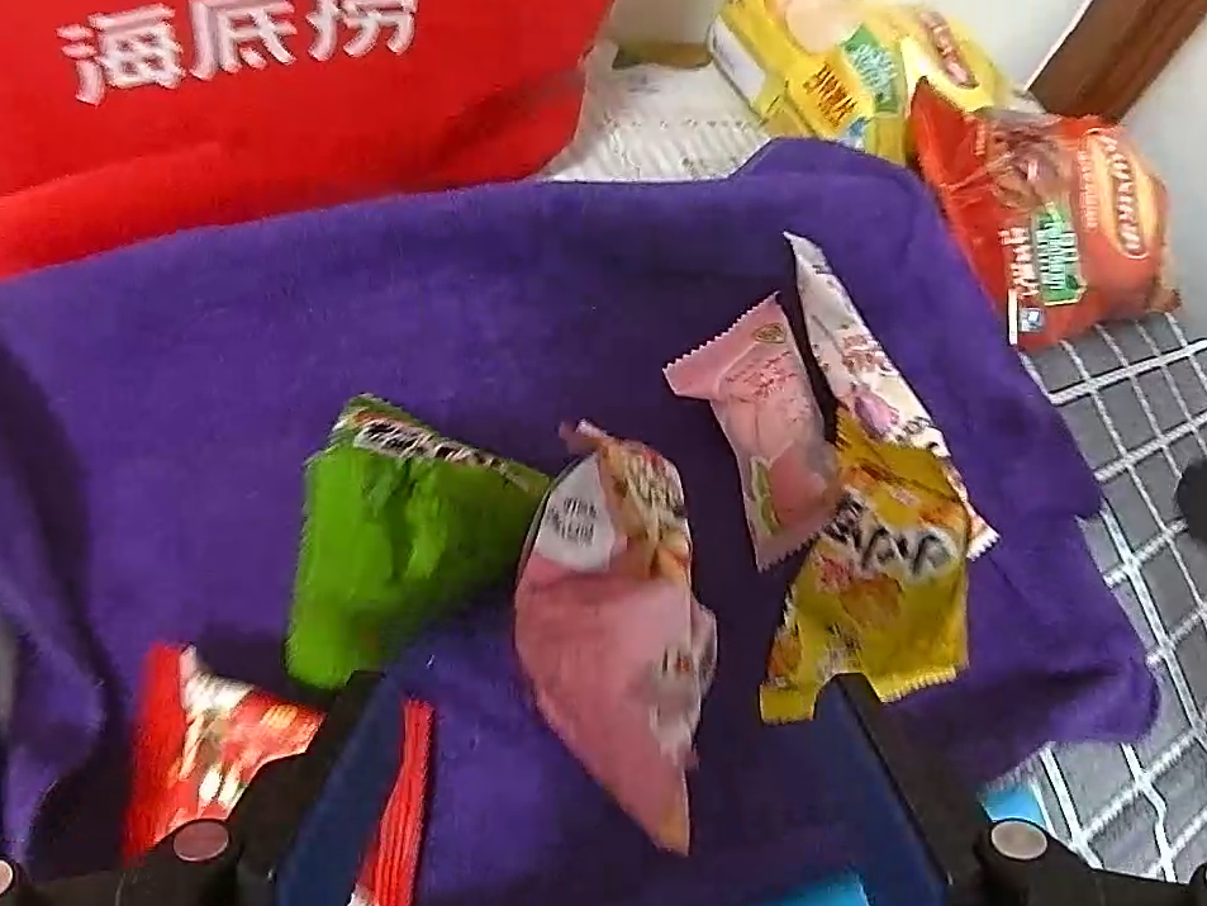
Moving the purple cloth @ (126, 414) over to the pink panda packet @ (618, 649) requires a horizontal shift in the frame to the right.
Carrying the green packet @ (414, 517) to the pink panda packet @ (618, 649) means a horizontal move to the right in the frame.
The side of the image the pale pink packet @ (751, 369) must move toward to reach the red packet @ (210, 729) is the left.
